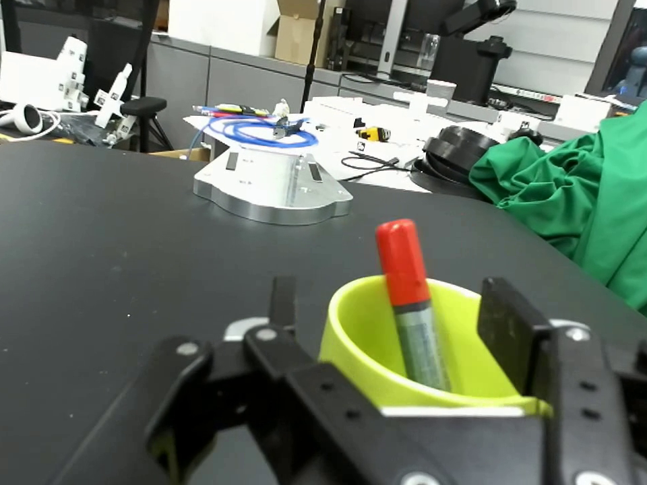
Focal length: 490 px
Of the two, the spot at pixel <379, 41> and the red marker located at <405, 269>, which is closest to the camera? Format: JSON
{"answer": "red marker located at <405, 269>"}
